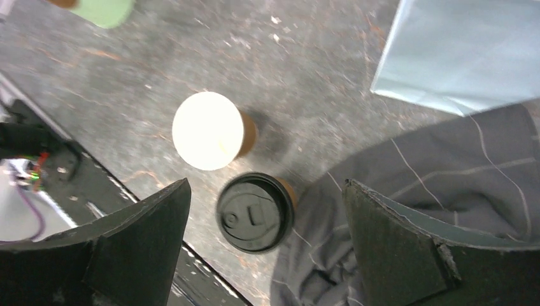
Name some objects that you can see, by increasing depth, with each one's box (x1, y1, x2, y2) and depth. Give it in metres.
1. paper cup with black lid: [217, 172, 297, 254], 0.291 m
2. dark gray cloth: [271, 105, 540, 306], 0.295 m
3. white paper cup: [172, 92, 257, 171], 0.313 m

